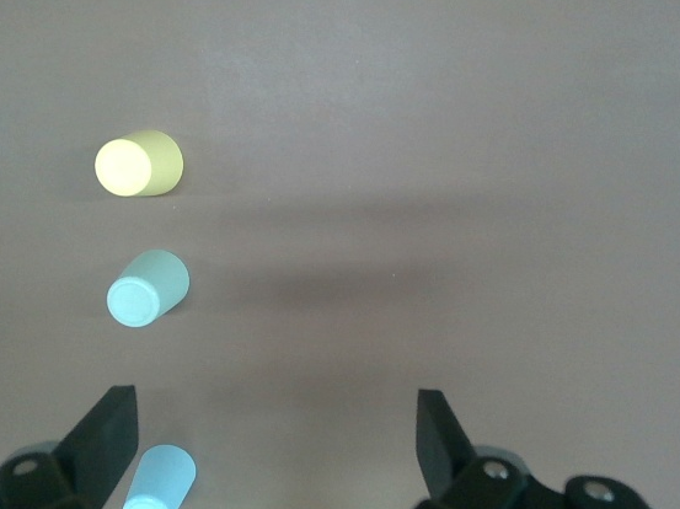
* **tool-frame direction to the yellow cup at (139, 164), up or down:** Up.
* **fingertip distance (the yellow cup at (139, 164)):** 0.36 meters.
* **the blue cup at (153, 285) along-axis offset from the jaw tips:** 0.34 meters.
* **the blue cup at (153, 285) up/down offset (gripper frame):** Down by 0.04 meters.
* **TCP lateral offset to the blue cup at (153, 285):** Left by 0.15 meters.
